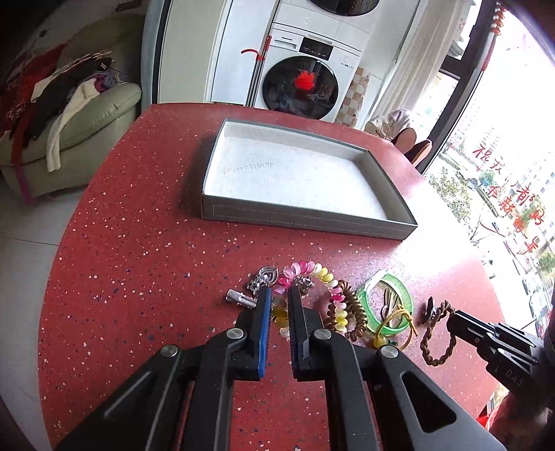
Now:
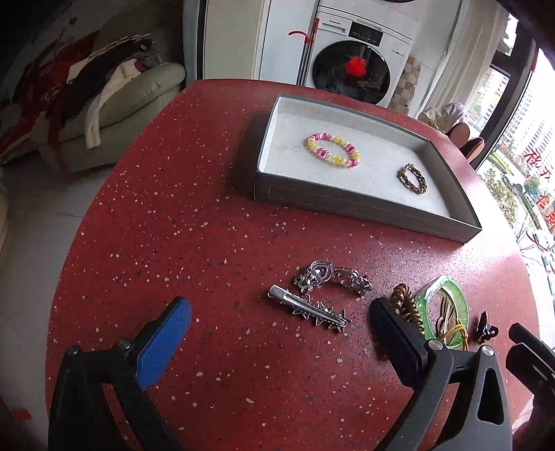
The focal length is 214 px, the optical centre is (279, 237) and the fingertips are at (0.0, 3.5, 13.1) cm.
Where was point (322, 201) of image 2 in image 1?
[266, 216]
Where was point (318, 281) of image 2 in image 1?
[266, 284]
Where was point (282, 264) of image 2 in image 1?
[236, 273]
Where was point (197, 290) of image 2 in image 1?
[167, 300]
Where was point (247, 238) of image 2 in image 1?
[205, 253]
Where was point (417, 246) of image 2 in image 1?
[356, 248]
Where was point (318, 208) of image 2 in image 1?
[263, 222]
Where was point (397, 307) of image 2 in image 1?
[341, 300]
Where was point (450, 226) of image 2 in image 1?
[387, 226]
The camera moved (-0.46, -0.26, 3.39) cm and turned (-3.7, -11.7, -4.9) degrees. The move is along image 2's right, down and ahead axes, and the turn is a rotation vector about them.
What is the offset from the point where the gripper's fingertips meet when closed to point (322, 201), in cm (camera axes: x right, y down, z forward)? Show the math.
Same point in image 1: (266, 216)
Lens distortion: too large to triangulate
Depth ≈ 18.3 cm
Right of the camera = (x - centre x) · depth / focal length = (322 - 279) · 18.3 / 214 = 3.7 cm
Down from the camera = (y - centre y) · depth / focal length = (201 - 237) · 18.3 / 214 = -3.1 cm
From the fingertips = (right, down, depth) - fingertips = (3.7, -3.1, 18.3) - (0.0, 3.5, 13.1) = (3.7, -6.6, 5.2) cm
Between the fingers? no
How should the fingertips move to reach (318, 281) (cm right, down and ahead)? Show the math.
Same point in image 1: (266, 284)
Lens distortion: small
Without the rotation = (266, 284) rotated by (3.7, 11.7, 4.9) degrees = (306, 271)
Disparity in x = 306 - 318 = -12 px
Pixels from centre = 306 - 279 = 27 px
Depth = (focal length · move right - pixels from centre · move ahead) / disparity = (214 · (-0.46) - 27 · 3.39) / (-12) = (-98.44 - 91.53) / (-12) = -189.97 / (-12) = 15.8 cm
Right of the camera ≈ 2.9 cm
Down from the camera ≈ 3.4 cm
From the fingertips = (right, down, depth) - fingertips = (2.9, 3.4, 15.8) - (0.0, 3.5, 13.1) = (2.9, -0.1, 2.7) cm
Between the fingers? no
